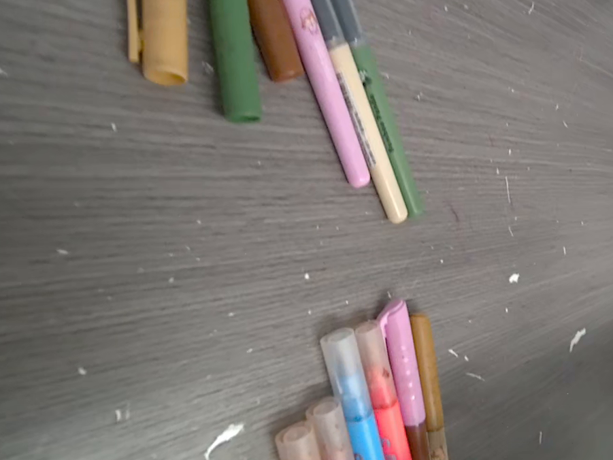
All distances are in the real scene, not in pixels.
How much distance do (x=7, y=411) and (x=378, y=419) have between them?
0.439 feet

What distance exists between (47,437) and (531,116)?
1.070 ft

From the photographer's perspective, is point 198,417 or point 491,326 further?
point 491,326

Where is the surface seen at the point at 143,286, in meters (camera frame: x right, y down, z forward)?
(-0.052, 0.018, 0.164)

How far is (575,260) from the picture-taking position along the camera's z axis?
1.151 feet

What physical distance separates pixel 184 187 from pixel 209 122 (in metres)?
0.026

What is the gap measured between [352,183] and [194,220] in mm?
74

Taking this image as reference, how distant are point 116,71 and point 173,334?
0.271ft

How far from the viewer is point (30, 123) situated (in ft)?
0.494

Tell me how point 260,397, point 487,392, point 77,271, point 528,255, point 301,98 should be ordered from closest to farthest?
point 77,271 → point 260,397 → point 301,98 → point 487,392 → point 528,255

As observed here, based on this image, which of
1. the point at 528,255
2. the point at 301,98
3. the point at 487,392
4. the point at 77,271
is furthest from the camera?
the point at 528,255

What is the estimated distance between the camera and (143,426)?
16.0 centimetres

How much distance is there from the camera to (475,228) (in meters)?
0.271

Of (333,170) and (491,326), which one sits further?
(491,326)

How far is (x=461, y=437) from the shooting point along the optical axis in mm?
252

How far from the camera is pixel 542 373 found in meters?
0.309

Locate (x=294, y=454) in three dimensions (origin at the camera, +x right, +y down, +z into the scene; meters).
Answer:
(-0.003, 0.082, 0.178)

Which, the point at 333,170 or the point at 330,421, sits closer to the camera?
the point at 330,421

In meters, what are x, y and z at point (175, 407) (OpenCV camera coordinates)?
(-0.043, 0.057, 0.166)

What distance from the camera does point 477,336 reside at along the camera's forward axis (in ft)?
0.873

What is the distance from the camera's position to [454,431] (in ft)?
0.815

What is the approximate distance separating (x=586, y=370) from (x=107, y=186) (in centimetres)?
38.2

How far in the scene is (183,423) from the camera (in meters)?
0.167
